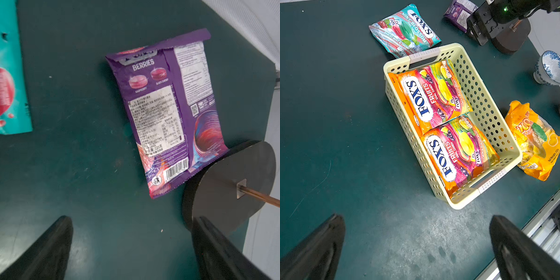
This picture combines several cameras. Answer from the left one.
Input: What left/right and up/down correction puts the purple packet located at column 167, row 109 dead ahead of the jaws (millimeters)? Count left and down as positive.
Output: [-41, -35]
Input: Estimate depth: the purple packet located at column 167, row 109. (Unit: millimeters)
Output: 175
